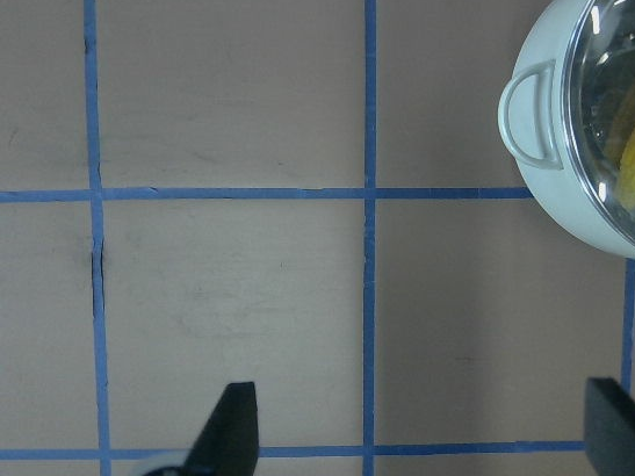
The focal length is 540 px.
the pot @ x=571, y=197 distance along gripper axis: 21.6cm.
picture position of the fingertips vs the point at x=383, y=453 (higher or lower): Higher.
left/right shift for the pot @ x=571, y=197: Right: 12.4cm.
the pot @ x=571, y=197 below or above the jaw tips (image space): Above.
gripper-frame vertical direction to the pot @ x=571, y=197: Up.
